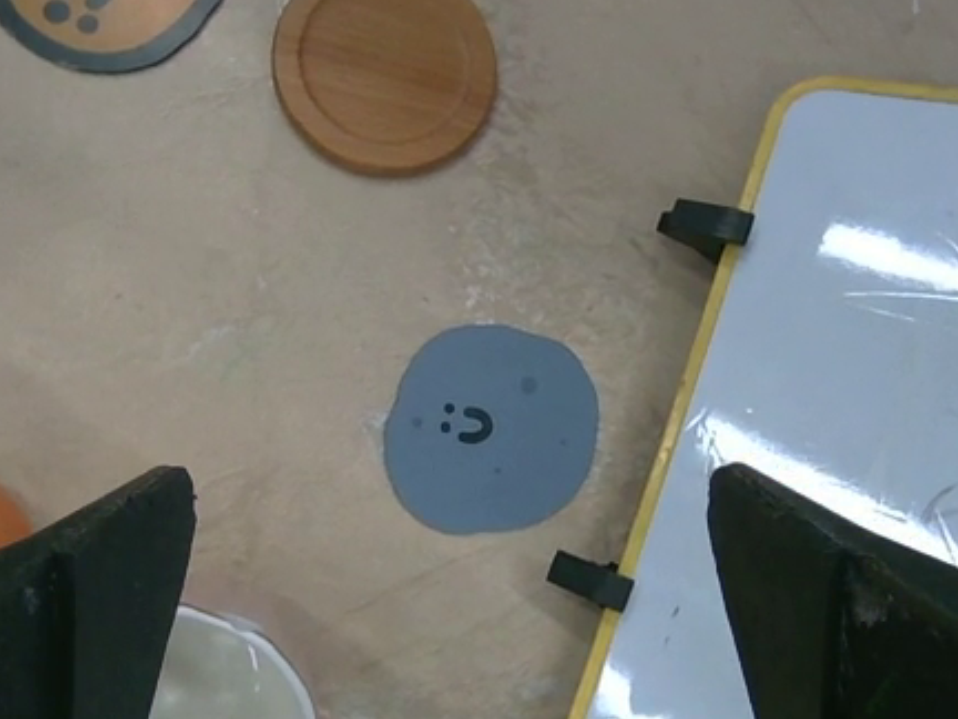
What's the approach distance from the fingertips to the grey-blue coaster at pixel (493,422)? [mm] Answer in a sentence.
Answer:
Moving straight along its axis, the tool tip reaches the level of the grey-blue coaster at pixel (493,422) after 127 millimeters.
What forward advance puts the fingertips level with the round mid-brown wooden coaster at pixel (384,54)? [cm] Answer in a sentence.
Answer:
The axial distance from the jaws to the round mid-brown wooden coaster at pixel (384,54) is 24.2 centimeters.
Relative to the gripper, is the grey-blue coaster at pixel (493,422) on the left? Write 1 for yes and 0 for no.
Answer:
0
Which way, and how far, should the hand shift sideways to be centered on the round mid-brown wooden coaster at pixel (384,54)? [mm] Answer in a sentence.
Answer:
The TCP must translate sideways to align with the round mid-brown wooden coaster at pixel (384,54), by 27 millimeters to the left.
